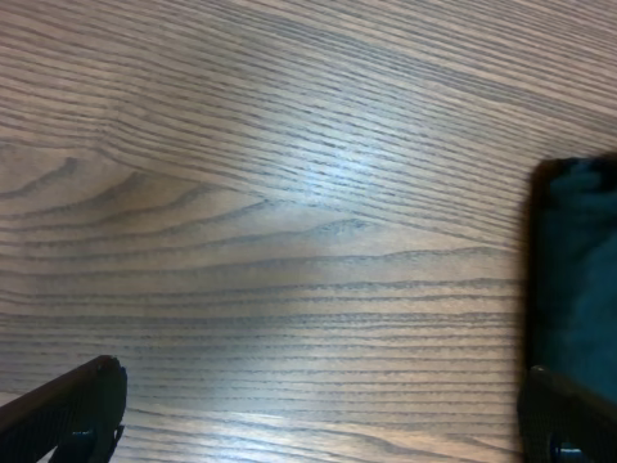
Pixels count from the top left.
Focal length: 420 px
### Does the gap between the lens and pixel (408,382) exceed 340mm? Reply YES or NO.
NO

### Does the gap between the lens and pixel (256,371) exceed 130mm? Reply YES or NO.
YES

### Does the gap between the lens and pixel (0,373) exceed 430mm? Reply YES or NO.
NO

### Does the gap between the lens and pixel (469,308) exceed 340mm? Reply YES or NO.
NO

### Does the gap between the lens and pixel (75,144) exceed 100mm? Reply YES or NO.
YES

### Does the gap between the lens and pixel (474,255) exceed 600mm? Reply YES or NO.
NO

